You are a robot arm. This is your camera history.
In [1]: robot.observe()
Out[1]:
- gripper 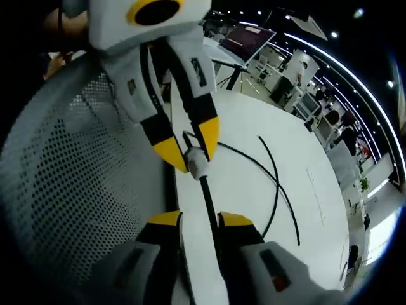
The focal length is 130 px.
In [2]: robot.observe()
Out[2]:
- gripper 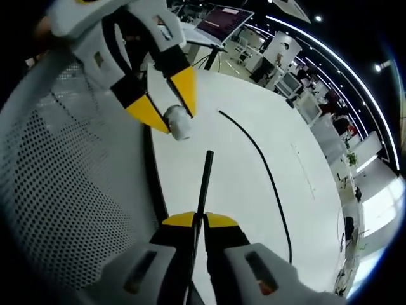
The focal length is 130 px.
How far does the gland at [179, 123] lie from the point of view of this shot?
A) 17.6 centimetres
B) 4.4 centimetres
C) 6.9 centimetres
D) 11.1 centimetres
D) 11.1 centimetres
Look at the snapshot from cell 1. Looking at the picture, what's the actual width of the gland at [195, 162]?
1.9 centimetres
